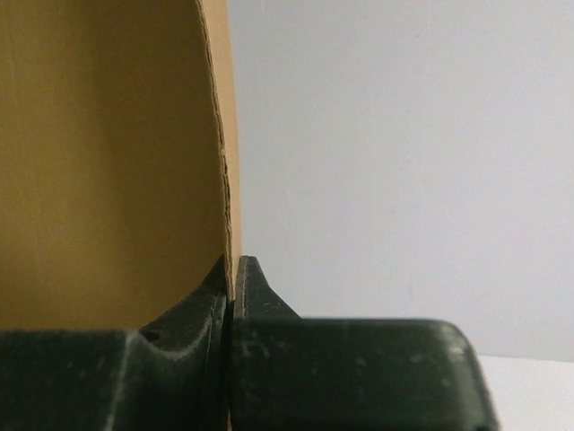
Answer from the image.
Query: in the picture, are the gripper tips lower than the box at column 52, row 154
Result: Yep.
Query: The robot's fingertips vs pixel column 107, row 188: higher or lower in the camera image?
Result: In the camera image, the robot's fingertips appear lower than pixel column 107, row 188.
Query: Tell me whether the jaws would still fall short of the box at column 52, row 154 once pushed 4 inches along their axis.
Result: Nope
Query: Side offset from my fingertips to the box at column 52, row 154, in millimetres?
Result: 84 millimetres left, more or less.
